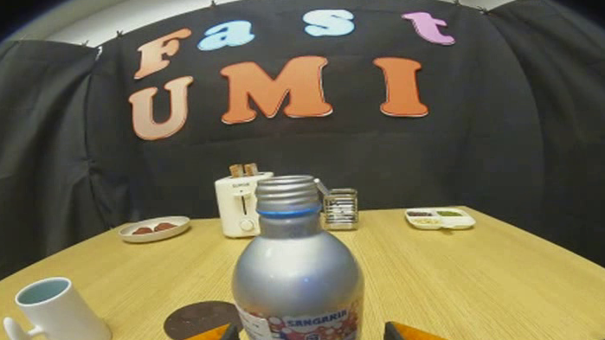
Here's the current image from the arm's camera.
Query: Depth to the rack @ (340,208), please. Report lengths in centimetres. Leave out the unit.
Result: 57.5
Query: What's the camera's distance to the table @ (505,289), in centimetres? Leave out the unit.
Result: 21.3
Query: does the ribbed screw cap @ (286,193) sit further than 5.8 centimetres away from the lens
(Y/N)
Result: Y
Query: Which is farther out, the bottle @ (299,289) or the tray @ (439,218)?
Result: tray
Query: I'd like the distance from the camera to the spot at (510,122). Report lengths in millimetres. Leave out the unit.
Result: 712
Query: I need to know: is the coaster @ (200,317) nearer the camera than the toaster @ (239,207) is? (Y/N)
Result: Y
